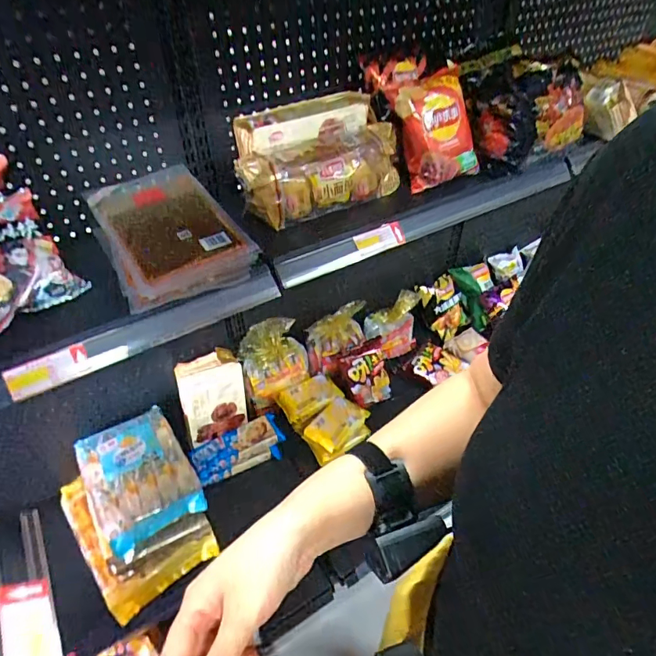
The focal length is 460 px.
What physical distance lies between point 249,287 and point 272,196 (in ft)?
0.569

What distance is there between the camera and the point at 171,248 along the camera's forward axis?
2.098 ft

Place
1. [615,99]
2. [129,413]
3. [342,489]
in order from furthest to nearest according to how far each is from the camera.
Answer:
[129,413]
[615,99]
[342,489]

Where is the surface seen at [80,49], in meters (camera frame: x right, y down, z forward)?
(-0.363, -0.408, 0.679)

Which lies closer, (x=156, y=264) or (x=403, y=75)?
(x=156, y=264)

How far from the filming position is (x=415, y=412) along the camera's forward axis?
440mm

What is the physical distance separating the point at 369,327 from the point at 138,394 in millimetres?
593

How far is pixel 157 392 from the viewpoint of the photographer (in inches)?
42.17

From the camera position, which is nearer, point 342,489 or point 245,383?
point 342,489

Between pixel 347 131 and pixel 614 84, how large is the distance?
20.74 inches

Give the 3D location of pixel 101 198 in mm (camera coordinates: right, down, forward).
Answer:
(-370, -212, 757)

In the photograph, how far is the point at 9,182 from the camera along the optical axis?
0.698 m

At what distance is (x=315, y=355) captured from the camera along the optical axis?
3.778 ft

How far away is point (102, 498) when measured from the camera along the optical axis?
0.905 meters

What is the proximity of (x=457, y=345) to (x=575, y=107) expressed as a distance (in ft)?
2.072

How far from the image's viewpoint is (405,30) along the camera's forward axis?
80.6 centimetres

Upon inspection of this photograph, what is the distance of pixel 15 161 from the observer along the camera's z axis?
2.250 ft

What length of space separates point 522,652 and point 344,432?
69.2 centimetres

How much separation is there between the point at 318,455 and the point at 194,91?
78.0cm

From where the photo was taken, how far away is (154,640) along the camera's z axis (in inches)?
43.96

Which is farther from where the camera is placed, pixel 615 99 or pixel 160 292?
pixel 615 99

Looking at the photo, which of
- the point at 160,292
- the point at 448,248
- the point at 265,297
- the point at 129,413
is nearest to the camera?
the point at 160,292

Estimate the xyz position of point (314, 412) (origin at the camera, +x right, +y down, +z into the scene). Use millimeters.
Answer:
(-33, 203, 1106)
